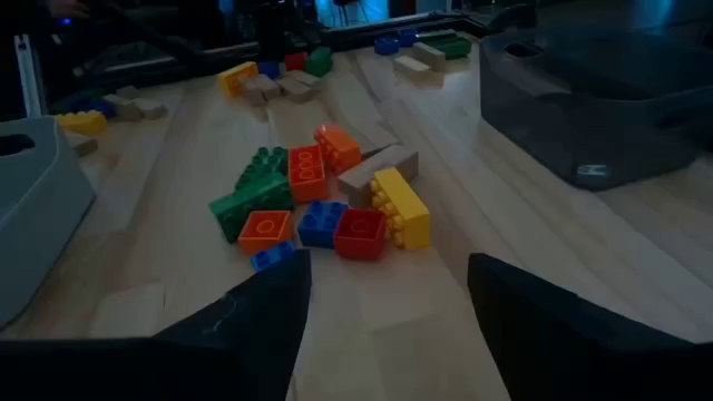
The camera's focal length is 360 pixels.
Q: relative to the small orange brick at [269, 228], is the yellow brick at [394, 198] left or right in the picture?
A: right
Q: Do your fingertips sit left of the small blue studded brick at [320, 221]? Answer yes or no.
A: no
